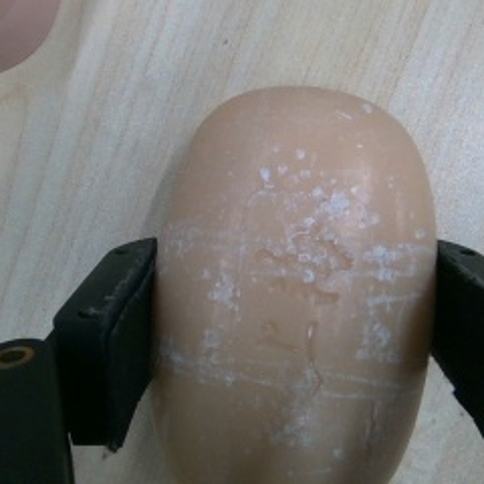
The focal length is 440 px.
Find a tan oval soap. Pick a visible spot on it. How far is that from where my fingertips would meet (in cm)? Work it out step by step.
Where the fingertips would meet: at (289, 267), depth ~ 11.2 cm
Tan oval soap: at (299, 245), depth ~ 7.2 cm
Forward = object depth - fingertip depth = 7.2 - 11.2 = -4.0 cm
Right of the fingertips ~ -0.2 cm
Down from the fingertips ~ -0.6 cm
Straight-line distance = sqrt(forward**2 + right**2 + down**2) = sqrt((-4.0)**2 + (-0.2)**2 + (-0.6)**2) = 4.0 cm
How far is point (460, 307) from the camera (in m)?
0.078
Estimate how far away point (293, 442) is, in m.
0.070
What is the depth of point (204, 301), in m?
0.073
